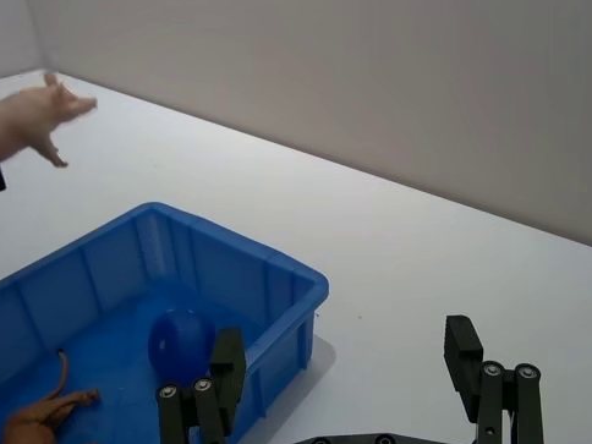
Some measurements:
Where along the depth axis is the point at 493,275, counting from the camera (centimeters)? 43.3 centimeters.
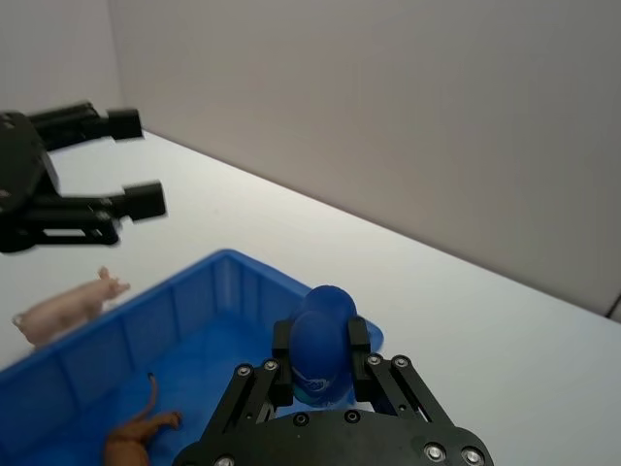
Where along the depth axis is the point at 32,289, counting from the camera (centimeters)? 41.1 centimeters.
